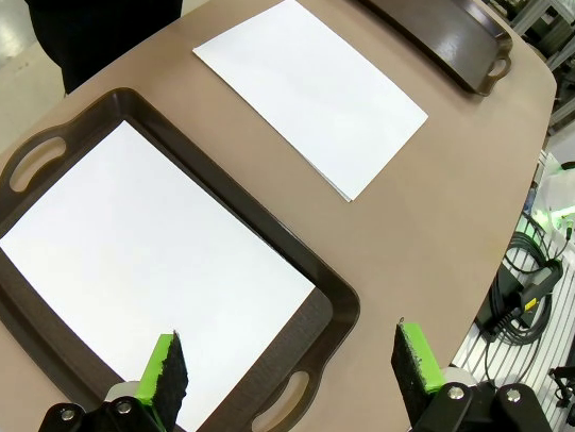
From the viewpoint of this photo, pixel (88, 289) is 14.0 inches away.
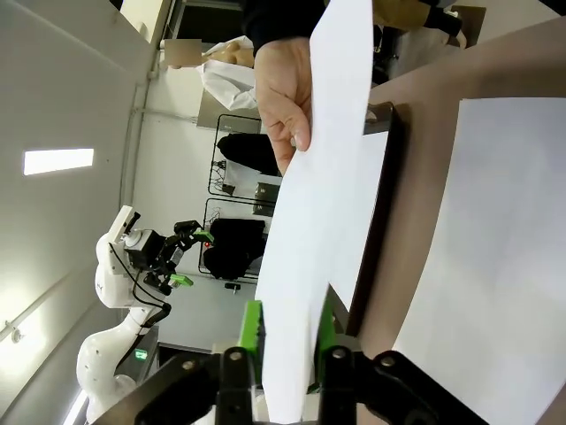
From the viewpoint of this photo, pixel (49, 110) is 73.4 inches away.
